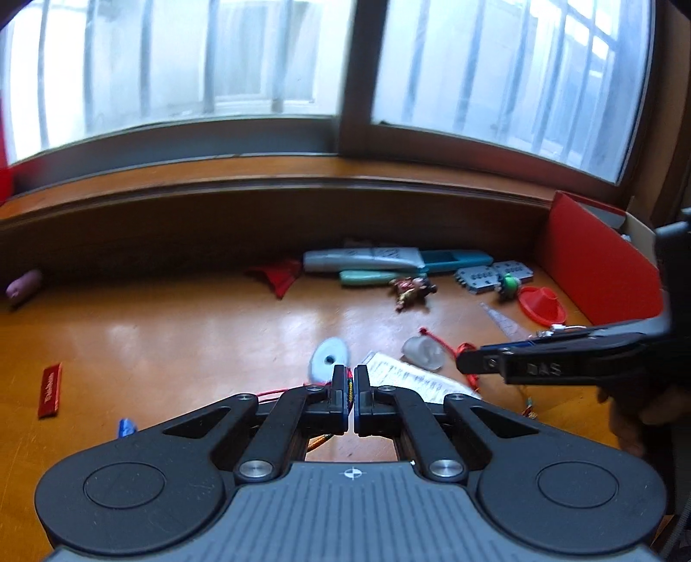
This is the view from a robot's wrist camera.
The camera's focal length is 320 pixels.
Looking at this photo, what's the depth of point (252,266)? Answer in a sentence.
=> From where the picture was taken, point (252,266) is about 335mm away.
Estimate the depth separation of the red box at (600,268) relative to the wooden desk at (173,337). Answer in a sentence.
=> The offset in depth of the red box at (600,268) relative to the wooden desk at (173,337) is 77mm.
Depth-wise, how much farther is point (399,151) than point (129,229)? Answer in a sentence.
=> Subtracting the depth of point (129,229) from that of point (399,151) gives 137mm.
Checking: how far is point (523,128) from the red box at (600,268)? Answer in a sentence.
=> distance from point (523,128) to the red box at (600,268) is roughly 436mm
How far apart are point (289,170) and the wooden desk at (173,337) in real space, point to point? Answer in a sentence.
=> The direct distance between point (289,170) and the wooden desk at (173,337) works out to 216mm.
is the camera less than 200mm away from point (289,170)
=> Nope.
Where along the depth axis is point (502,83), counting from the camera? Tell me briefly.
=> Point (502,83) has a depth from the camera of 515mm.
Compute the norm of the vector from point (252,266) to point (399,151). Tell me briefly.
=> The straight-line distance between point (252,266) and point (399,151) is 262mm.
